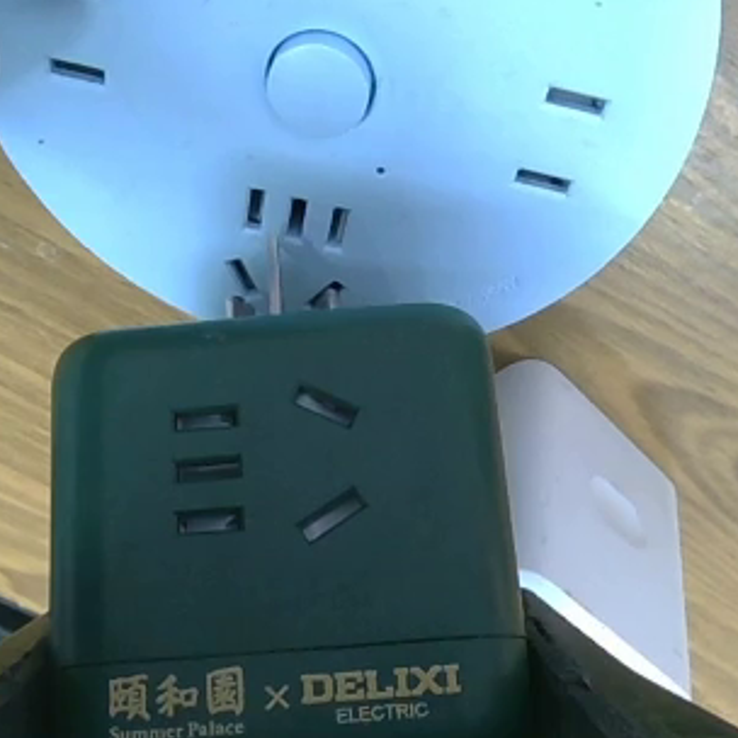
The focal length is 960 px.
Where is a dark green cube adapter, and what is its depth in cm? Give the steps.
Position in the image: (287, 595)
Opposite edges: (51, 564), (509, 536)
Size in pixels = sqrt((509 - 51)**2 + (564 - 536)**2) = 459 px
Real size ~ 5.4 cm
Distance from the camera = focal length * real size / size in pixels = 960 * 5.4 / 459 = 11.3 cm
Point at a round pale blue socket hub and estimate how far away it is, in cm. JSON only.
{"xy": [443, 98], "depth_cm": 12.5}
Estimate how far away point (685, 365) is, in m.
0.189
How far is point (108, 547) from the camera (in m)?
0.113
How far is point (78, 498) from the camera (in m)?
0.115
